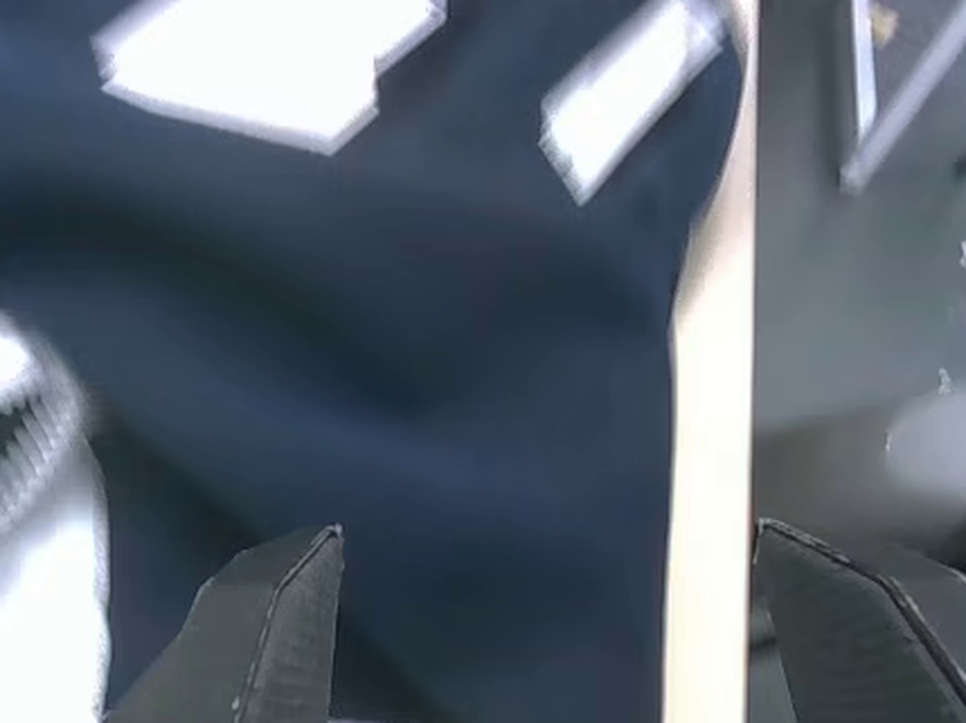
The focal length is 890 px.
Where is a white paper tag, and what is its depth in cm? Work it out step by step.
Pixel: (620, 91)
Opposite edges: (593, 54), (661, 113)
Apparent size = √((661 - 593)² + (113 - 54)²) = 90 px
True size ≈ 2.7 cm
Depth = focal length × true size / apparent size = 890 × 2.7 / 90 = 26.7 cm
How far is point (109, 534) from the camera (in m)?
0.182
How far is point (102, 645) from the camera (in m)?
0.175
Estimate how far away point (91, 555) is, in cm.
18.0
